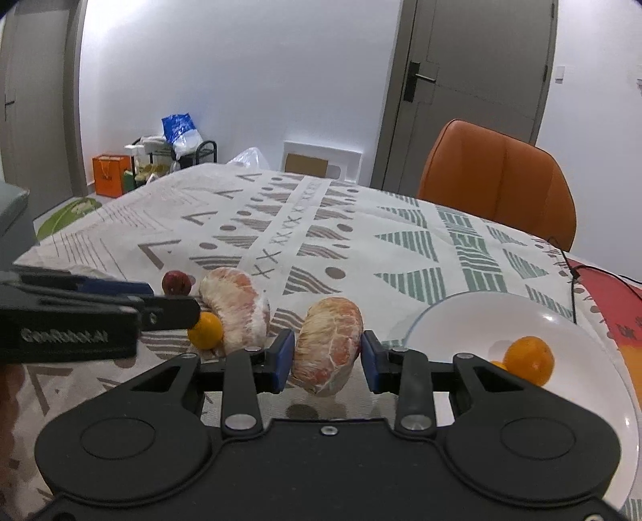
Report the depth value at the orange at (529,360). I need it in metres. Leave out the unit.

0.16

What is the true 3D distance from the white plate at (474,321) to point (220,80) in metres? Leave out the unit.

1.91

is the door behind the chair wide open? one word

No

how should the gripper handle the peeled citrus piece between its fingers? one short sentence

Close slowly with light force so the soft flesh doesn't get crushed.

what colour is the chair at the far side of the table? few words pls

brownish orange

In this image, which is closer: the white plate at (474,321) or point (187,100)?

white plate at (474,321)

